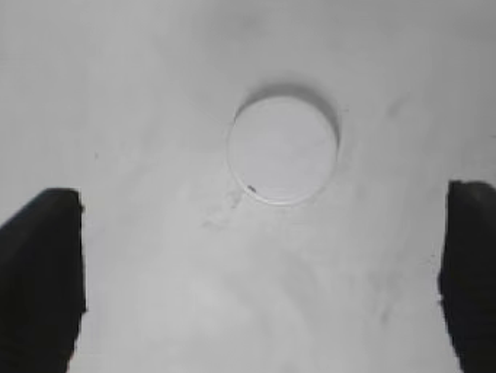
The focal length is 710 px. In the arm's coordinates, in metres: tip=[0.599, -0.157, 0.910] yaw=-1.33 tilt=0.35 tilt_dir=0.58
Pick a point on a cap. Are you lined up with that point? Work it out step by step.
Cap: at (284, 150)
Spot straight below the gripper: (300, 124)
Offset right in the image: about -0.005 m
Offset up in the image: about -0.009 m
Image right, in the arm's axes = (cos(yaw), sin(yaw)) = (cos(-1.33), sin(-1.33)) = (0.238, -0.971)
Image up, in the arm's axes = (-sin(yaw), cos(yaw)) = (0.971, 0.238)
Move = offset right * image right + offset up * image up = -0.005 * (0.238, -0.971) + (-0.009) * (0.971, 0.238) = (-0.010, 0.003) m
Goal = tip + move = (0.599, -0.157) + (-0.010, 0.003) = (0.589, -0.154) m
Length of the move = sqrt((-0.010)^2 + 0.003^2) = 0.010 m
Lined up (within 0.02 m)? 0.010 < 0.02, so yes
